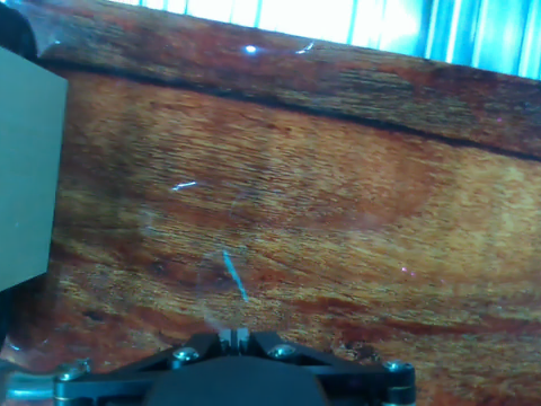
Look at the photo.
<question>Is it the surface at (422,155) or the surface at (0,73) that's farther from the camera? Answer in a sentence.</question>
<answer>It's the surface at (422,155).</answer>
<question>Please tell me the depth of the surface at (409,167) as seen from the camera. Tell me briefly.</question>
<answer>Looks like 43.5 cm.</answer>
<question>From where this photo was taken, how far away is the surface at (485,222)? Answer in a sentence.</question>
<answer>I'd say 43.7 cm.</answer>
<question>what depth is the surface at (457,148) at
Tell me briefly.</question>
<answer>Looks like 43.5 cm.</answer>
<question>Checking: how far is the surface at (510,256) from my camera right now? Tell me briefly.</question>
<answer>Approximately 43.9 cm.</answer>
